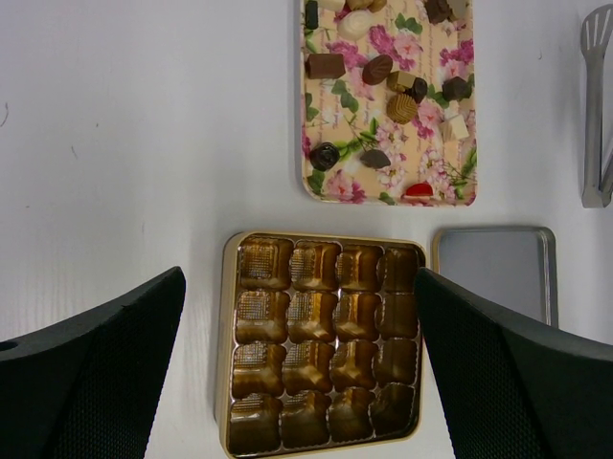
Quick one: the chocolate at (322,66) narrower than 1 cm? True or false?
False
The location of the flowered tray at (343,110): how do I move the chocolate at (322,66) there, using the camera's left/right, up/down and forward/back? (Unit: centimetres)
Right 2.2 cm, down 3.7 cm and forward 2.0 cm
